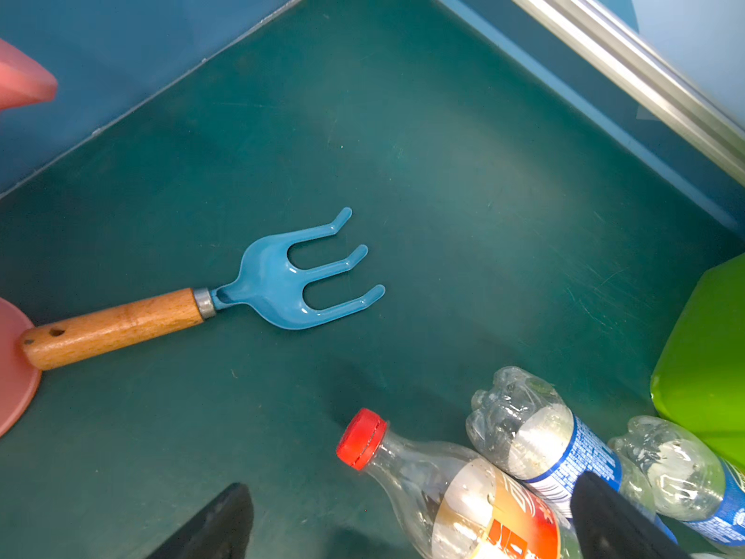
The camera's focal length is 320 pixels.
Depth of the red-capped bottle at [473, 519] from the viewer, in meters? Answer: Its depth is about 0.16 meters.
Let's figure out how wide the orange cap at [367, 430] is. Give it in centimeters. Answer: Something like 2 centimeters.
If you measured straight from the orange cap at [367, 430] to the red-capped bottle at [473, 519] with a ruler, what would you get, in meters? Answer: Around 0.07 meters, point to point.
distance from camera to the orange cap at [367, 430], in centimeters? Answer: Its depth is about 17 centimeters.
